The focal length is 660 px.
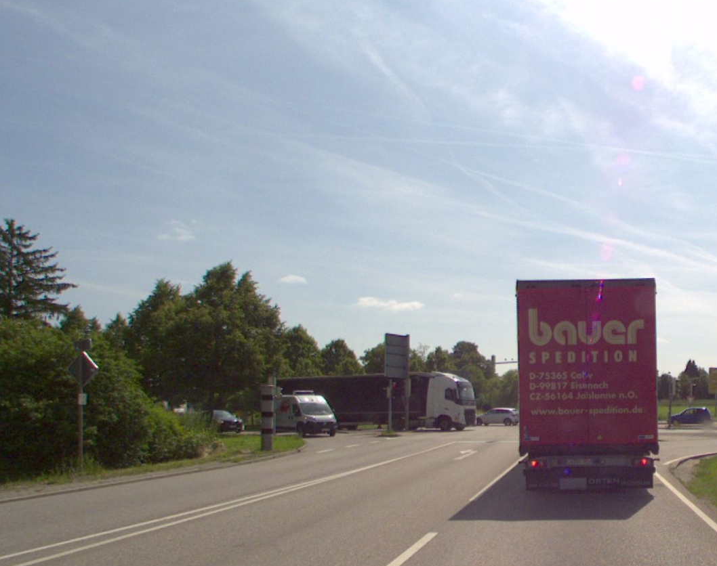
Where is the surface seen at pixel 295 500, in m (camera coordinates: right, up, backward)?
(-1.04, -3.73, -11.91)

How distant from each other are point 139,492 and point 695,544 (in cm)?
1137

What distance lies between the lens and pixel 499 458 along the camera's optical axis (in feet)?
65.4

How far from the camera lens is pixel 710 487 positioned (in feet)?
34.4

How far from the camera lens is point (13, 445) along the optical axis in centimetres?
2324

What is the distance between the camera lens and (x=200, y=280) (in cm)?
4302

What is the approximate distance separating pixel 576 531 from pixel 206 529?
4970mm

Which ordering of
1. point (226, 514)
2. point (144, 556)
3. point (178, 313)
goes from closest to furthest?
point (144, 556), point (226, 514), point (178, 313)

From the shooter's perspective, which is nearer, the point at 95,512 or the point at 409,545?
the point at 409,545

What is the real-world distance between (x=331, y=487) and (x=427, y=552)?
7.16m

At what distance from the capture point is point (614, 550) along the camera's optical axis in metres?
6.31

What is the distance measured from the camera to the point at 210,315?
132 ft

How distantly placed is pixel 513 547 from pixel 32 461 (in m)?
19.8

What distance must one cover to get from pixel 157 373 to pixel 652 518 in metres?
38.2

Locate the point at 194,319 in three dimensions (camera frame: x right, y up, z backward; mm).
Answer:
(-7962, -2210, -39867)

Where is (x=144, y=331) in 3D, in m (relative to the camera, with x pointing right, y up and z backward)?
(-10.86, -3.00, -41.93)

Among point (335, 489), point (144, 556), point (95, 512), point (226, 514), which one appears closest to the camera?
point (144, 556)

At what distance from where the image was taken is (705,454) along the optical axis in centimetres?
1871

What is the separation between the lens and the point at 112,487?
15.7 m

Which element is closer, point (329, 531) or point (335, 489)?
point (329, 531)

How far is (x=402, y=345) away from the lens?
44.7 metres

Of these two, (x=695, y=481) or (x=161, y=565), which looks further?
(x=695, y=481)

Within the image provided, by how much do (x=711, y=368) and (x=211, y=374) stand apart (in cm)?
4330
